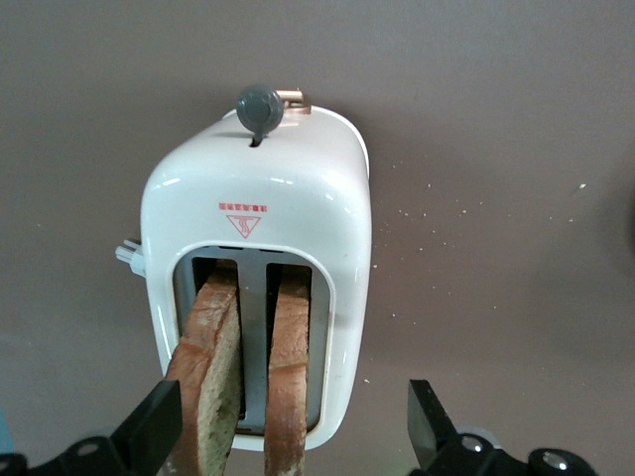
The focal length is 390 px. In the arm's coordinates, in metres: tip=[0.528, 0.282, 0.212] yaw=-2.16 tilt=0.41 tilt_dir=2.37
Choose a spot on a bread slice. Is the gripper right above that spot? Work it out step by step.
Bread slice: at (285, 416)
Spot straight below the gripper: (304, 336)
Error right in the picture ≈ -0.006 m
Error up in the picture ≈ -0.016 m
Picture right, in the arm's axes = (cos(yaw), sin(yaw)) = (cos(-2.16), sin(-2.16)) = (-0.556, -0.831)
Picture up, in the arm's axes = (-sin(yaw), cos(yaw)) = (0.831, -0.556)
Move = error right × picture right + error up × picture up = -0.006 × (-0.556, -0.831) + (-0.016) × (0.831, -0.556) = (-0.010, 0.014) m
Goal = tip + move = (0.528, 0.282) + (-0.010, 0.014) = (0.518, 0.296) m
Distance to move = √((-0.010)² + 0.014²) = 0.017 m
Lined up (within 0.02 m)? 0.017 < 0.02, so yes
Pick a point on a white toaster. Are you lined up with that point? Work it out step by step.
White toaster: at (285, 200)
Spot straight below the gripper: (304, 336)
Error right in the picture ≈ -0.010 m
Error up in the picture ≈ 0.060 m
Picture right, in the arm's axes = (cos(yaw), sin(yaw)) = (cos(-2.16), sin(-2.16)) = (-0.556, -0.831)
Picture up, in the arm's axes = (-sin(yaw), cos(yaw)) = (0.831, -0.556)
Move = error right × picture right + error up × picture up = -0.010 × (-0.556, -0.831) + 0.060 × (0.831, -0.556) = (0.055, -0.025) m
Goal = tip + move = (0.528, 0.282) + (0.055, -0.025) = (0.583, 0.257) m
Distance to move = √(0.055² + (-0.025)²) = 0.060 m
Lined up (within 0.02 m)? 0.060 ≥ 0.02, so no
